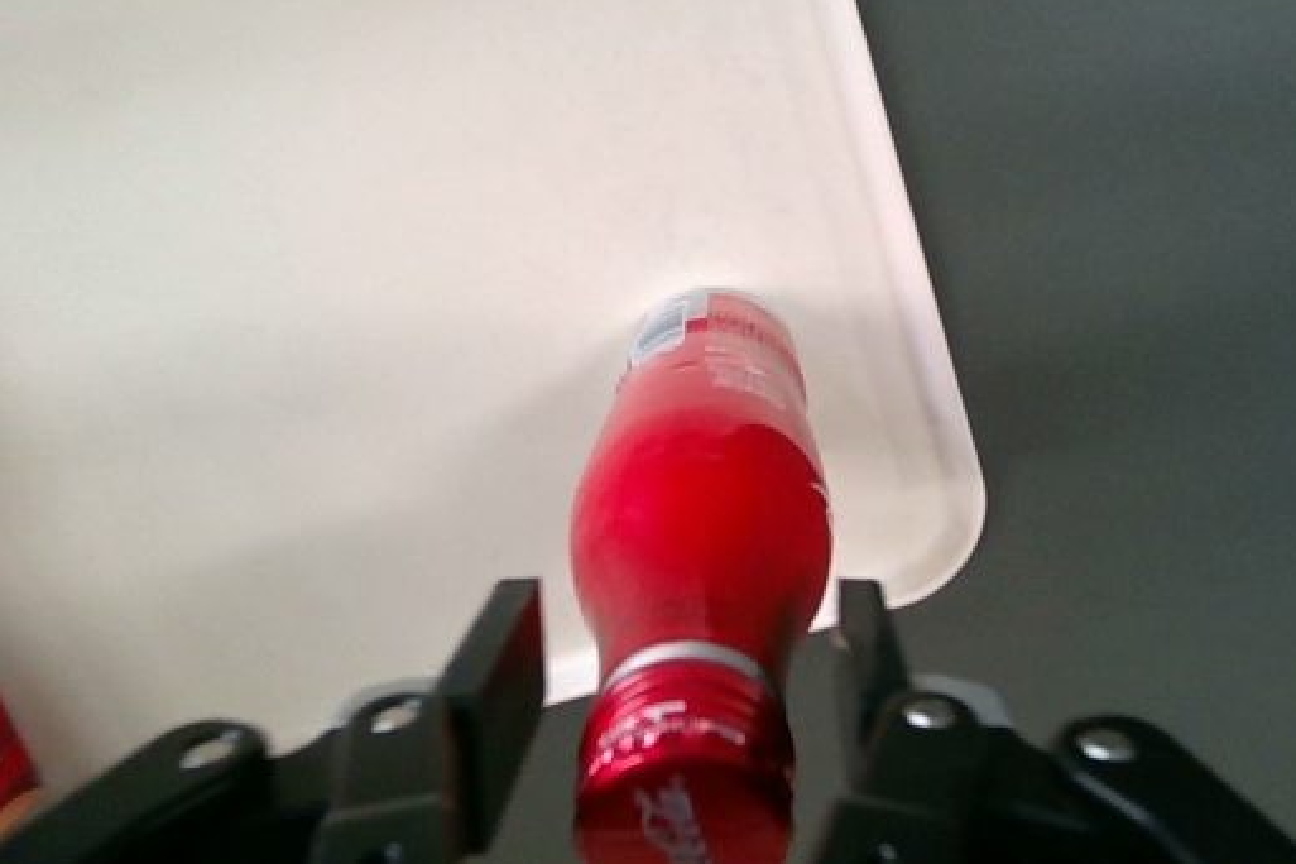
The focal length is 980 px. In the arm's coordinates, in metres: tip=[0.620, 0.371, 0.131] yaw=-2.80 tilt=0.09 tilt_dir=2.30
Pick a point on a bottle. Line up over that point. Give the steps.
Bottle: pixel (701, 509)
Where the gripper would land: (675, 628)
Error right in the image ≈ 0.005 m
Error up in the image ≈ 0.017 m
Image right, in the arm's axes = (cos(yaw), sin(yaw)) = (cos(-2.80), sin(-2.80)) = (-0.942, -0.335)
Image up, in the arm's axes = (-sin(yaw), cos(yaw)) = (0.335, -0.942)
Move = error right * image right + error up * image up = 0.005 * (-0.942, -0.335) + 0.017 * (0.335, -0.942) = (0.001, -0.018) m
New position = tip + move = (0.620, 0.371) + (0.001, -0.018) = (0.621, 0.353) m
Length of the move = sqrt(0.001^2 + (-0.018)^2) = 0.018 m
Lined up to begin with (within 0.02 m)? 0.018 < 0.02, so yes
